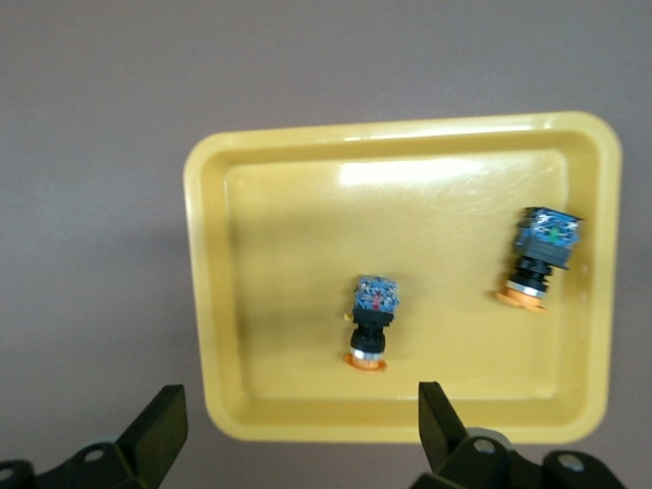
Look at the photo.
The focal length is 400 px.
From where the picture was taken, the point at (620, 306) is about 32.5 cm away.
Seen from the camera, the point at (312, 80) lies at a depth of 32.2 cm.
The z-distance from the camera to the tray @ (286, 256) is 34.7 cm.
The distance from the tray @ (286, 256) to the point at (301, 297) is 3.9 cm.
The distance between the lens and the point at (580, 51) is 29.9 cm.
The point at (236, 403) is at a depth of 35.7 cm.
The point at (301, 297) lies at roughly 35.1 cm from the camera.
